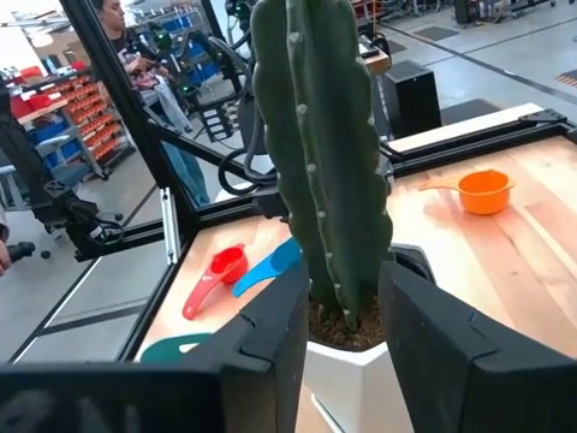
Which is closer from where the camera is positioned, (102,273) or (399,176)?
(399,176)

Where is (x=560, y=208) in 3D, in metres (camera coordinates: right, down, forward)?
(0.368, -0.010, 0.498)

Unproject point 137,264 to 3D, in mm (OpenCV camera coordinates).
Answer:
(-1066, 337, 2826)

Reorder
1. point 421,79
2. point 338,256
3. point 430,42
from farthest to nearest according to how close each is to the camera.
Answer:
point 430,42
point 421,79
point 338,256

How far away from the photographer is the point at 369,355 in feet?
0.787

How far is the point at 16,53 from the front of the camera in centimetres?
442.3

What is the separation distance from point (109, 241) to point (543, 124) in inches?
35.83

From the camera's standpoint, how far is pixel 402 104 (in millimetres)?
2389

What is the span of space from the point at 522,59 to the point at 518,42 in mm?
754

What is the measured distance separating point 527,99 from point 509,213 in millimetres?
3004

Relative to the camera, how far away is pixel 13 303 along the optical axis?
286.3 cm

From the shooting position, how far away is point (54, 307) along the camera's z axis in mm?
2595

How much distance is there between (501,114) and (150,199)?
3.208 metres

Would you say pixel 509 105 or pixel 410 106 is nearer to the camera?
pixel 410 106

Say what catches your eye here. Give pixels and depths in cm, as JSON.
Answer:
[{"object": "cactus", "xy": [320, 156], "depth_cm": 20.9}]

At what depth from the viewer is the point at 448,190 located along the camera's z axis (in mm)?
631

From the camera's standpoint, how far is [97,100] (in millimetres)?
5215

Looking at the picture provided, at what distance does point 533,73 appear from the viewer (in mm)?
3330
